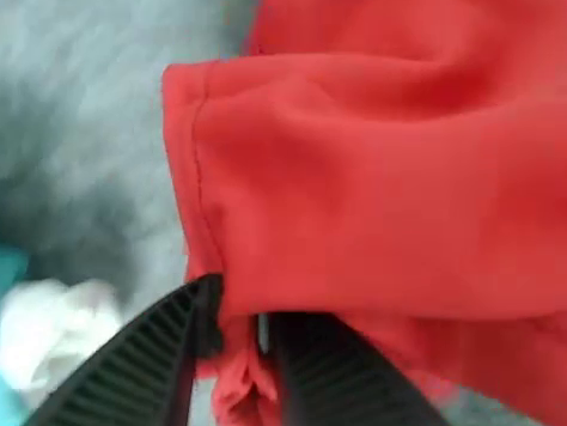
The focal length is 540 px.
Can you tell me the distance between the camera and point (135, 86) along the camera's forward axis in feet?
0.610

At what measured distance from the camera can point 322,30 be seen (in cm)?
15.8

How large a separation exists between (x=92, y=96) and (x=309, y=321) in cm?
11.8

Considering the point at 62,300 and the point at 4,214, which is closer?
the point at 62,300

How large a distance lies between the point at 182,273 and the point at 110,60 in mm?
81

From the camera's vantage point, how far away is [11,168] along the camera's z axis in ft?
0.629

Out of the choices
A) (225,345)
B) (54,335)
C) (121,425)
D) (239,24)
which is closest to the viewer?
(121,425)

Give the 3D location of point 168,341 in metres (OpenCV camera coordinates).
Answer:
(-0.023, 0.025, 0.106)

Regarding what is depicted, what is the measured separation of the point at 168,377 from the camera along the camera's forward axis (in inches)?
3.80

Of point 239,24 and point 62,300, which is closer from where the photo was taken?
point 62,300

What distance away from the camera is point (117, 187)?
0.194 metres

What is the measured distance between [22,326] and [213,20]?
0.371 ft

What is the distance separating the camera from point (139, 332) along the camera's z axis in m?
0.107

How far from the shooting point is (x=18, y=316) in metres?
0.153

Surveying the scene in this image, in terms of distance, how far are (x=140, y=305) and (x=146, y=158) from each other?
57mm

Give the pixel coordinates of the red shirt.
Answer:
(424,174)

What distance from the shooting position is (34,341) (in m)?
0.152

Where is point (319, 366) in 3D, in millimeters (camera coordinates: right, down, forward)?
(7, 29, 103)
